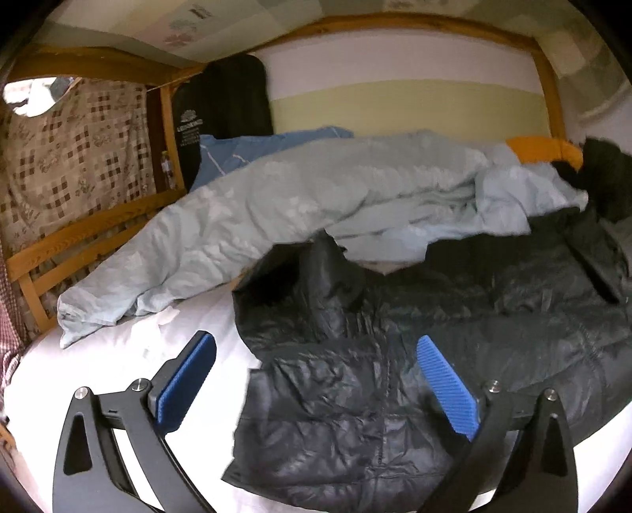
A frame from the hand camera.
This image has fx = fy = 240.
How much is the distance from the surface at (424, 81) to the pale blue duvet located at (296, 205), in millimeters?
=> around 831 mm
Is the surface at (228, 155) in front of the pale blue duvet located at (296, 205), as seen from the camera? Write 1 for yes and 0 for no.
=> 0
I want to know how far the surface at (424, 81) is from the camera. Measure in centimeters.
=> around 73.2 cm
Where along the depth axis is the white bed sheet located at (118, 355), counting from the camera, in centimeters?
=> around 27.7 cm
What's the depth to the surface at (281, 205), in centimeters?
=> around 56.4 cm
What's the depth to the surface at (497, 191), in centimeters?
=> around 48.3 cm
